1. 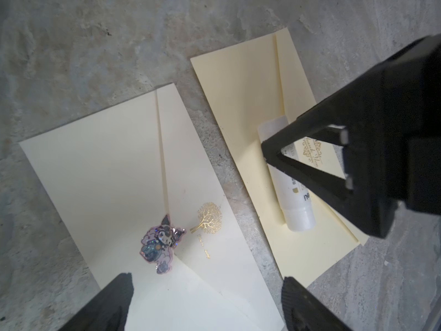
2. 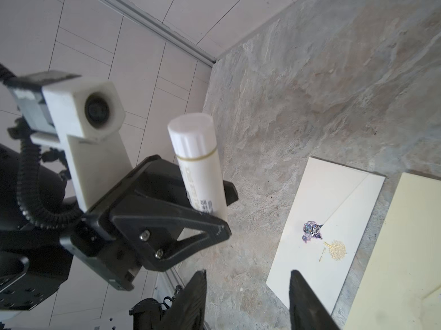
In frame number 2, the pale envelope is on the right.
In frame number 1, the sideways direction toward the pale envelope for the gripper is left.
